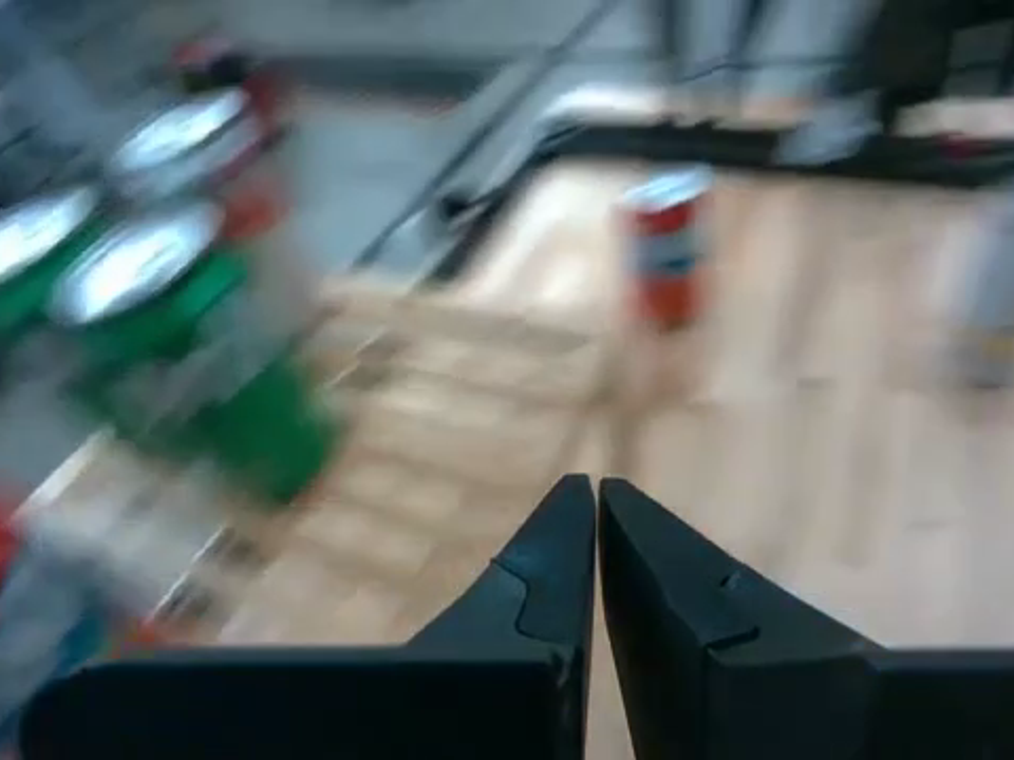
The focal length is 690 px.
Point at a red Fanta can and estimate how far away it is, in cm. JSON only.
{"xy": [664, 203], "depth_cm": 50.9}
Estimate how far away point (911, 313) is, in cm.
55.6
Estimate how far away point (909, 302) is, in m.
0.566
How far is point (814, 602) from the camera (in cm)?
41.1
